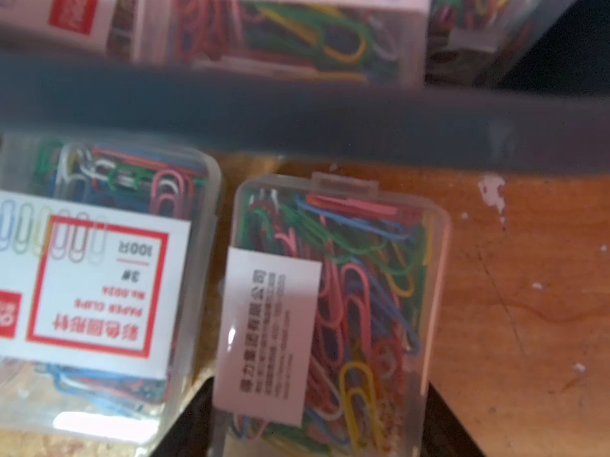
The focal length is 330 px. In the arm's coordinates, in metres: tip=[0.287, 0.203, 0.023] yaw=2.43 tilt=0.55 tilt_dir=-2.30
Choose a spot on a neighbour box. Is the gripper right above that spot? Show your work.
Neighbour box: at (82, 284)
Going straight down, the gripper lands at: (319, 379)
Error right in the picture ≈ -0.057 m
Error up in the picture ≈ 0.030 m
Picture right, in the arm's axes = (cos(yaw), sin(yaw)) = (cos(2.43), sin(2.43)) = (-0.757, 0.653)
Picture up, in the arm's axes = (-sin(yaw), cos(yaw)) = (-0.653, -0.757)
Move = error right · picture right + error up · picture up = -0.057 · (-0.757, 0.653) + 0.030 · (-0.653, -0.757) = (0.024, -0.060) m
New position = tip + move = (0.287, 0.203) + (0.024, -0.060) = (0.311, 0.143) m
Distance to move = √(0.024² + (-0.060)²) = 0.065 m
Lined up (within 0.02 m)? 0.065 ≥ 0.02, so no
